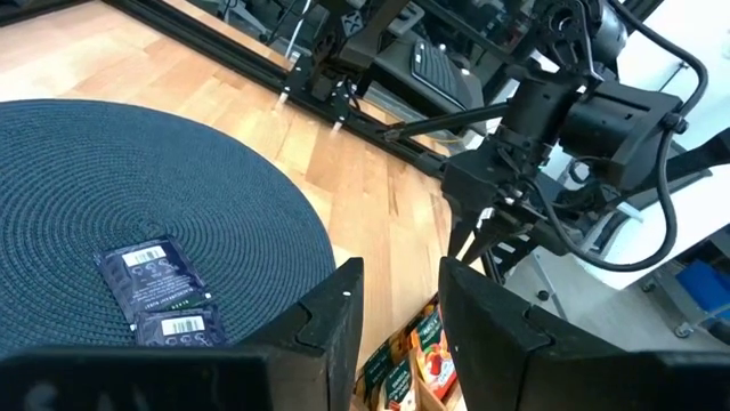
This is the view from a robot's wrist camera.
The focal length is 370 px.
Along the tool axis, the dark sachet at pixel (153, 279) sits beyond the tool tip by 17.8 centimetres.
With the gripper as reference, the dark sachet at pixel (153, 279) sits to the left.
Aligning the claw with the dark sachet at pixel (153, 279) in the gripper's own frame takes 19.5 centimetres to the left and 10.8 centimetres down.
